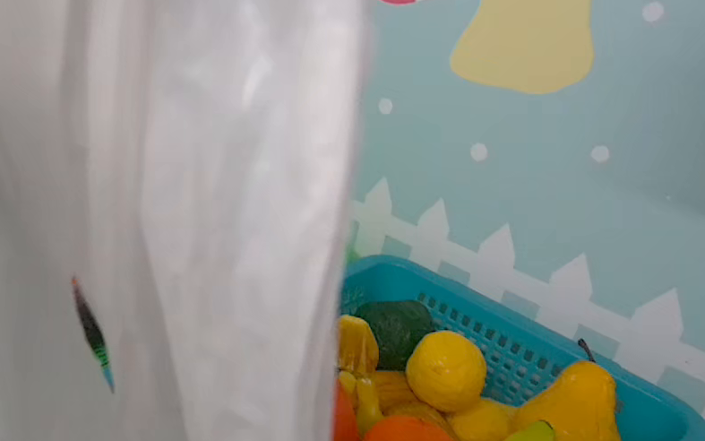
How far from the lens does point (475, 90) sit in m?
0.57

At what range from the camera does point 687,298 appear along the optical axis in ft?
1.73

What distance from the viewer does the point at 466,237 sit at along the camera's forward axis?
0.61 meters

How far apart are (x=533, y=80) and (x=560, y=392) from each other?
0.23m

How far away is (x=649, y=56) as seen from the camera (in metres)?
0.51

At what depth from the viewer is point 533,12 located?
536 millimetres

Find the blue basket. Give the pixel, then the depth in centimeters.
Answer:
(525,345), 54.0 centimeters

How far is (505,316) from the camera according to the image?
1.814 ft

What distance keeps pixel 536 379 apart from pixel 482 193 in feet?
0.50

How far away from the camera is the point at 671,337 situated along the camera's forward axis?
21.12 inches

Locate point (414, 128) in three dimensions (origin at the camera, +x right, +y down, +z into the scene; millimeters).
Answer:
(49, -81, 611)

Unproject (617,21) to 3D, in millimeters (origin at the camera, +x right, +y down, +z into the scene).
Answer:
(177, -134, 510)

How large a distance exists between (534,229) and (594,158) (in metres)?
0.07

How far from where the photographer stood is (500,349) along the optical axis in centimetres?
55.0
